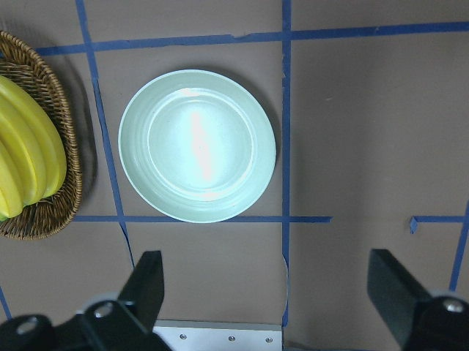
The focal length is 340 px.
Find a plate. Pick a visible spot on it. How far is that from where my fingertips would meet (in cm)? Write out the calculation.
Where the fingertips would meet: pixel (264, 257), depth ≈ 15.9 cm
Plate: pixel (198, 142), depth ≈ 43.7 cm
Forward = object depth - fingertip depth = 43.7 - 15.9 = 27.8 cm
Right of the fingertips ≈ -6.5 cm
Down from the fingertips ≈ -8.0 cm
Straight-line distance = sqrt(forward^2 + right^2 + down^2) = sqrt(27.8^2 + (-6.5)^2 + (-8.0)^2) = 29.6 cm
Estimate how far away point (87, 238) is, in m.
0.516
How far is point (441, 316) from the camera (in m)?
0.094
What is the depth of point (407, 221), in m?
0.460
